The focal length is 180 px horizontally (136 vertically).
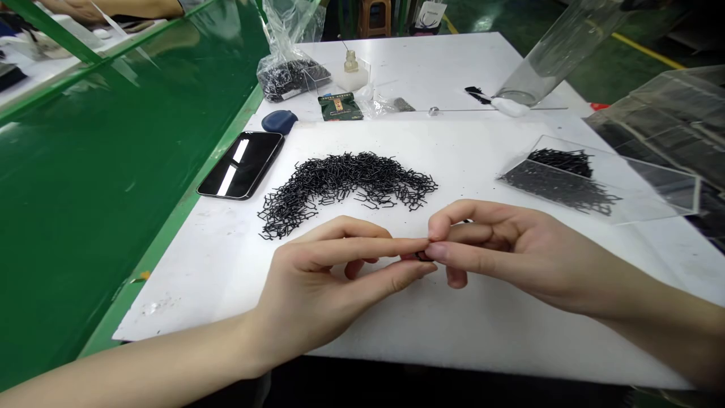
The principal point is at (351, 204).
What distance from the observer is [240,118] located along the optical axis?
36.9 cm

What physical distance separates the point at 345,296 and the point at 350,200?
0.138m

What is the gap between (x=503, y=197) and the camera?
0.211m

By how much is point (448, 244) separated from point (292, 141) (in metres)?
0.279

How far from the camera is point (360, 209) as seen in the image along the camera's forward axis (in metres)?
0.210

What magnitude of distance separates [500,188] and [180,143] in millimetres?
1950

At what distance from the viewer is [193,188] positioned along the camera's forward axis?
0.275 meters

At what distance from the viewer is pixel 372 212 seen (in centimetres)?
20.7

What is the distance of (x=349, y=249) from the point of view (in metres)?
0.108

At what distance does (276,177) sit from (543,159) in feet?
1.000

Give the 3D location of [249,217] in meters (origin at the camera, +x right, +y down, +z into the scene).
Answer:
(-0.133, 0.022, 0.234)

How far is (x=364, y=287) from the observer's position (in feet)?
0.347

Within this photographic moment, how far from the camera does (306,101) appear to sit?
1.240 feet

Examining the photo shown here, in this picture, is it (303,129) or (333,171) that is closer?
(333,171)

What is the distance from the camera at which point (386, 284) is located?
0.350ft

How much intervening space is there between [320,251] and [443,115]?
385 mm

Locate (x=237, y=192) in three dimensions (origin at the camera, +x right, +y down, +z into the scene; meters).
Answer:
(-0.156, -0.023, 0.247)

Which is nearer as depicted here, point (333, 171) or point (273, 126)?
point (333, 171)

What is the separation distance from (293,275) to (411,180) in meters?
0.190

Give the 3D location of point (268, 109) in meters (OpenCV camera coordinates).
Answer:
(-0.174, -0.264, 0.374)
